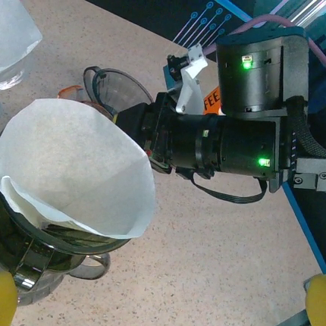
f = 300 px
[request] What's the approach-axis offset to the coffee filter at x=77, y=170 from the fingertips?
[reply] I'd say 0.138 m.
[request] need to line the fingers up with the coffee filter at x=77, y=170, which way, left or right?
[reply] My answer: left.
